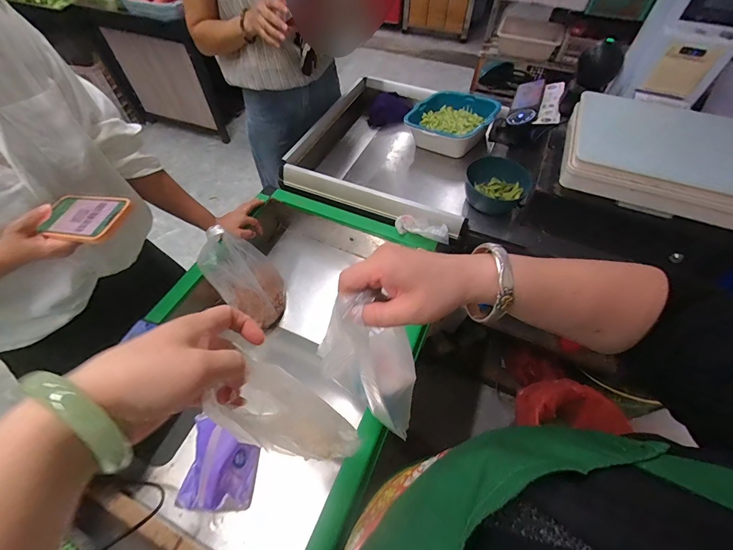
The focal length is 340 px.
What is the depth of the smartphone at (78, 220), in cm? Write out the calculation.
Opposite edges: (37, 230), (130, 202)
True size across the line of sight: about 14.0 cm
Size in pixels = sqrt((130 - 37)^2 + (230 - 202)^2) = 97 px
Distance from the camera = focal length * true size / size in pixels = 340 * 14.0 / 97 = 49.1 cm
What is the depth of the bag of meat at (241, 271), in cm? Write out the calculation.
Opposite edges: (205, 243), (283, 313)
True size across the line of sight: about 23.5 cm
Size in pixels = sqrt((283 - 205)^2 + (313 - 243)^2) = 105 px
Distance from the camera = focal length * true size / size in pixels = 340 * 23.5 / 105 = 76.1 cm
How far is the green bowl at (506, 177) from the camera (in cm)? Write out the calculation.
Opposite edges: (465, 184), (532, 184)
True size across the line of sight: about 16.5 cm
Size in pixels = 532 - 465 = 67 px
Distance from the camera = focal length * true size / size in pixels = 340 * 16.5 / 67 = 83.7 cm
